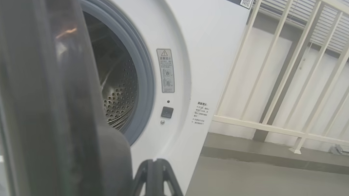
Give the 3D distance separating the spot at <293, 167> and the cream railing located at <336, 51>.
0.75 m.
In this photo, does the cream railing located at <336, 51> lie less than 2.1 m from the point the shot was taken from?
Yes.
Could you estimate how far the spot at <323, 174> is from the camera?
1.58 m.
